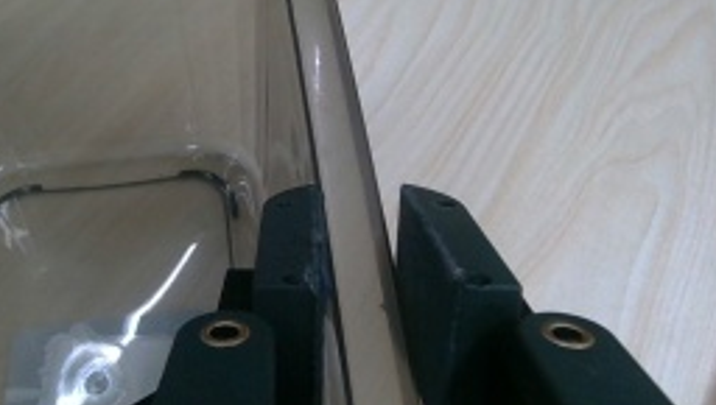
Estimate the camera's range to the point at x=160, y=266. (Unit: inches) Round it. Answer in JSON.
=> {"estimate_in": 9}
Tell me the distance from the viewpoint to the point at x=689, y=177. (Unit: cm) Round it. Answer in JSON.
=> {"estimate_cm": 27}
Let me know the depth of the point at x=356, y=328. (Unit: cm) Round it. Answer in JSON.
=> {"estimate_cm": 8}
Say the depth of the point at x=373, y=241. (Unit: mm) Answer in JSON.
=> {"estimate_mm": 85}
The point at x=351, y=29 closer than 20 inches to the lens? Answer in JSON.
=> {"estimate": true}
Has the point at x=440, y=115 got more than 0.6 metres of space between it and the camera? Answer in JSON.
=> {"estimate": false}
